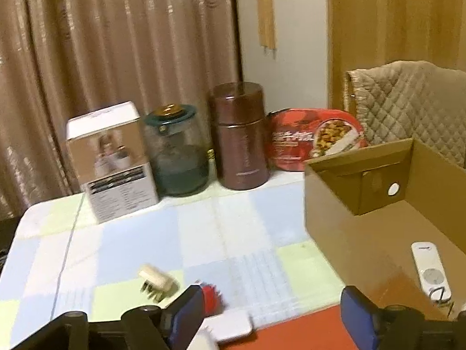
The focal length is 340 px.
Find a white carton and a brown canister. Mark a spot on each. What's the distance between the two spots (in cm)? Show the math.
White carton: pixel (112, 161), depth ≈ 56.0 cm
Brown canister: pixel (243, 137), depth ≈ 62.3 cm
Offset in the image plane ≈ 23.7 cm
Depth offset = 62.3 − 56.0 = 6.3 cm
Total distance = √(offset in the image plane² + depth offset²) = √(23.7² + 6.3²) = 24.5 cm
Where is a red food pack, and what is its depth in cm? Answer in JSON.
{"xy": [315, 137], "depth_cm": 68.8}
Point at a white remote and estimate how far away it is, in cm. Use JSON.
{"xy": [430, 271], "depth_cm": 45.0}
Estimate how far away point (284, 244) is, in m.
0.55
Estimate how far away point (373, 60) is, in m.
0.75
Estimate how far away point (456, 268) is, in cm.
46.9
